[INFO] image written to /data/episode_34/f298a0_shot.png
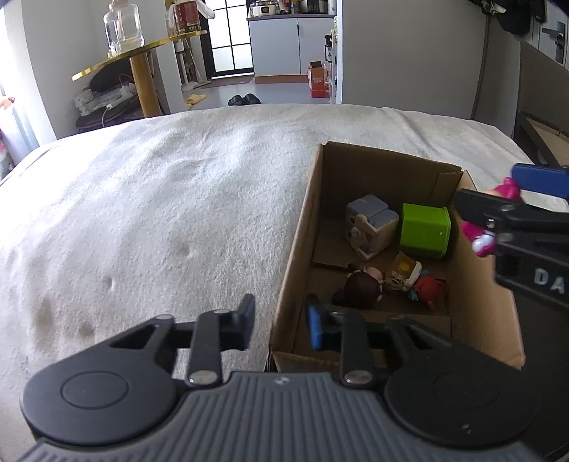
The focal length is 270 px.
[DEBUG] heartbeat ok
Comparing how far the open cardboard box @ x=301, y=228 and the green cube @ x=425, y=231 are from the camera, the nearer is the open cardboard box.
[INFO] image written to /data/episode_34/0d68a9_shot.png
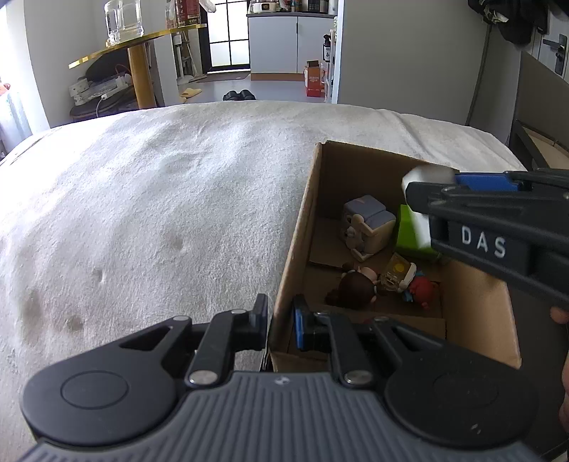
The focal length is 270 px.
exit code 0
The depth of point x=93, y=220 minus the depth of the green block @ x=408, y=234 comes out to 8.8 centimeters.
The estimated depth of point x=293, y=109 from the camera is 56.8 centimeters.
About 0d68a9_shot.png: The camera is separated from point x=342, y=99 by 134.1 centimeters.
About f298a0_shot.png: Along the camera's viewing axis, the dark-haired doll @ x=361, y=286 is 19.8 centimeters out.
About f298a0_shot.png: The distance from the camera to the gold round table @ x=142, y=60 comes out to 70.5 centimeters.
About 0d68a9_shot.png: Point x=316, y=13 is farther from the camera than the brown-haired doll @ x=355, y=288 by 155.2 centimeters.
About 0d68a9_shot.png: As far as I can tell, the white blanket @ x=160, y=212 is 30.4 centimeters from the camera.
